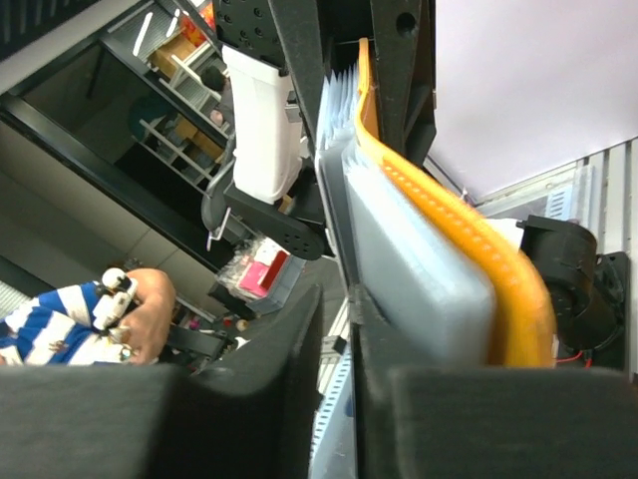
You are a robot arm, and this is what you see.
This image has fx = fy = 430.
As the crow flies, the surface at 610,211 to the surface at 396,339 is 56 cm.
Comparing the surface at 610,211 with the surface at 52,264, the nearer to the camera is the surface at 610,211.
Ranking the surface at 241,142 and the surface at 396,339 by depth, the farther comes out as the surface at 241,142.
